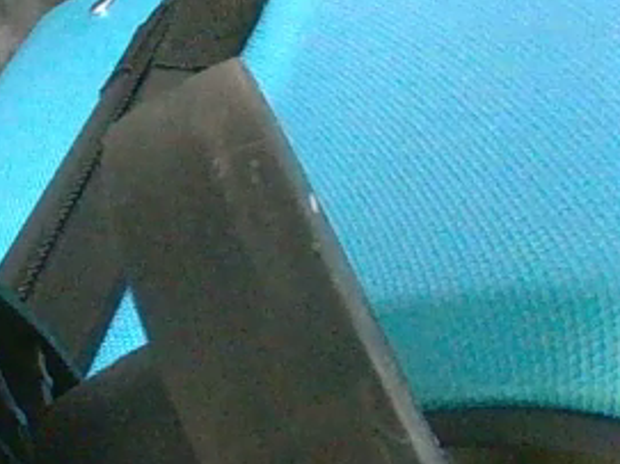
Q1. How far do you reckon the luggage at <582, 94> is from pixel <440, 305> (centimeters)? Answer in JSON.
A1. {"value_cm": 3.8}

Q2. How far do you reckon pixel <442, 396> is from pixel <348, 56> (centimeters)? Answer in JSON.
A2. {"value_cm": 6.3}

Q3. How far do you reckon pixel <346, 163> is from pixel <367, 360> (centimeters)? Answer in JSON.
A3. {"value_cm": 7.8}

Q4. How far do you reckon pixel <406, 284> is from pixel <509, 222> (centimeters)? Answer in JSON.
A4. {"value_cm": 1.5}

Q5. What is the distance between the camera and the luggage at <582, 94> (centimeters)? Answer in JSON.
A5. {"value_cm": 12.7}

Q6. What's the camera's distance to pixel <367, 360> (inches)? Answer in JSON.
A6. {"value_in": 2.2}

